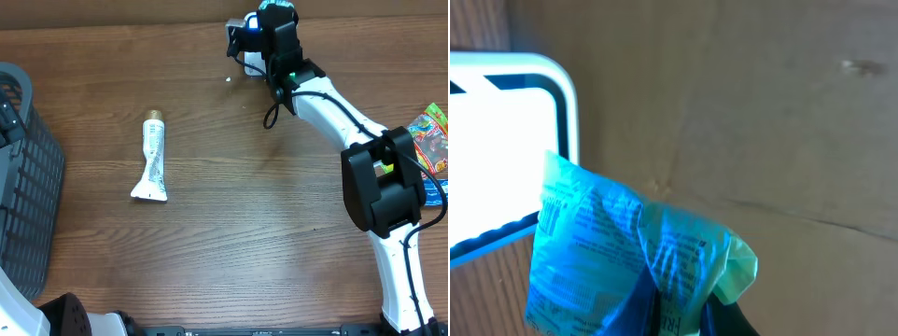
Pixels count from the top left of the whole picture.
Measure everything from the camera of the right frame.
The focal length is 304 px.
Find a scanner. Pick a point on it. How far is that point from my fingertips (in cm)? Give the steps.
Where the fingertips would meet: at (679, 278), depth ≈ 9.5 cm
Scanner: at (469, 159), depth ≈ 11.8 cm
Ahead = object depth - fingertip depth = 11.8 - 9.5 = 2.3 cm
Right of the fingertips ≈ -8.3 cm
Down from the fingertips ≈ -3.8 cm
Straight-line distance = √(ahead² + right² + down²) = √(2.3² + (-8.3)² + (-3.8)²) = 9.4 cm
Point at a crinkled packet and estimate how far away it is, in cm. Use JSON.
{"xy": [618, 243], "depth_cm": 9.2}
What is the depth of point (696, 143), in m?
0.21
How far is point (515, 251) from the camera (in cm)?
25.0
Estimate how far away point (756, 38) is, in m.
0.18
